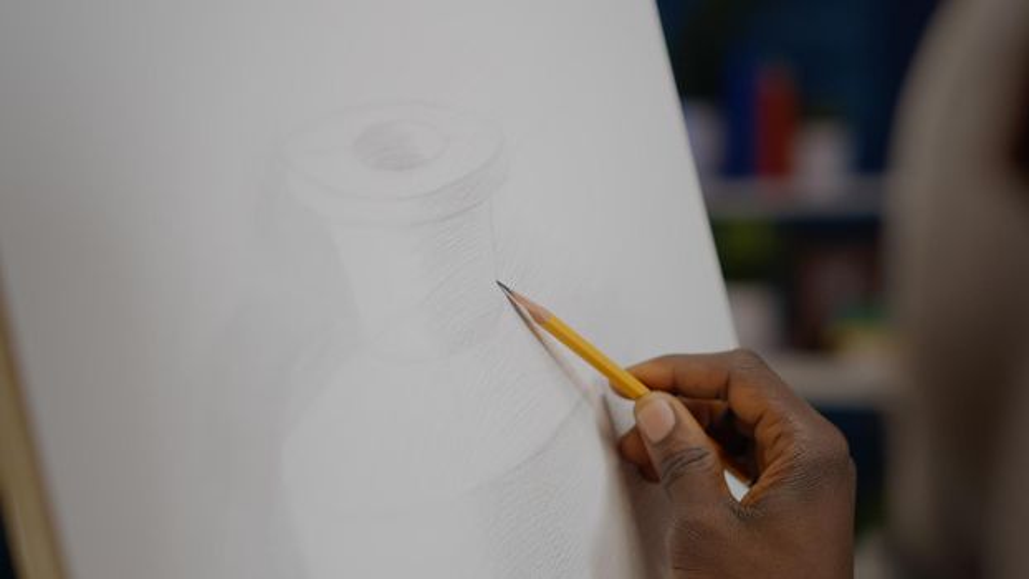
Find the distance between the yellow pencil near (579, 346) and the camera. Tell me briefly.
=> The depth of the yellow pencil near (579, 346) is 0.600 meters.
How much jaw opening does the yellow pencil near (579, 346) require? Tell me briefly.
=> The true width of the yellow pencil near (579, 346) is 0.006 meters.
